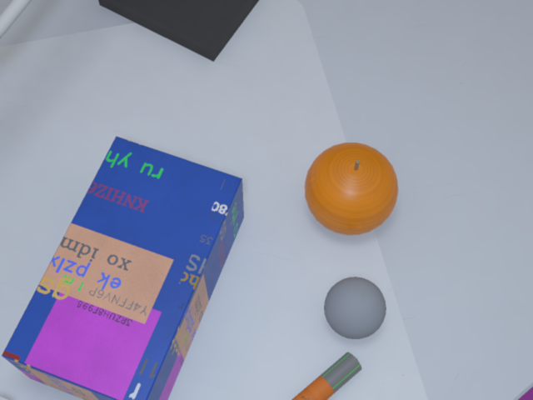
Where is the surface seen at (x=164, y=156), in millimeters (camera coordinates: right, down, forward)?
(-65, -28, 491)

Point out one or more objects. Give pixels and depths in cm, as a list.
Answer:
- ball (355, 307): 47.4 cm
- battery (331, 379): 48.0 cm

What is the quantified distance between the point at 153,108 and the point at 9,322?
0.613 ft

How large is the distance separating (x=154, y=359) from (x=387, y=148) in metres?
0.240

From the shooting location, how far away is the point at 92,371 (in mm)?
433

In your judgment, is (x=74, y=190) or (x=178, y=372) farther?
(x=74, y=190)

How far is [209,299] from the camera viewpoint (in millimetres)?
514

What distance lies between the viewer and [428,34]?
61.2 cm

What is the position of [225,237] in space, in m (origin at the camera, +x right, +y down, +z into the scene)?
(-0.027, 0.025, 0.496)

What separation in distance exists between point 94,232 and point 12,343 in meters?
0.080

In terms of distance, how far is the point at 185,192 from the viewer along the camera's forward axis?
48.0cm

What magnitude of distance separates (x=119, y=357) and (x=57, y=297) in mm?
52

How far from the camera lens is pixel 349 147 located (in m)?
0.506

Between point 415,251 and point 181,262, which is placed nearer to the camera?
point 181,262

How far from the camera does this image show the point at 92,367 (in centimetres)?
43.3

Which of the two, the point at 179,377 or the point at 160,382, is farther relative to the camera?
the point at 179,377

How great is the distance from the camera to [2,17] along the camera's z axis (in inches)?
16.82

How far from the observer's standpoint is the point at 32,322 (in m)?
0.444
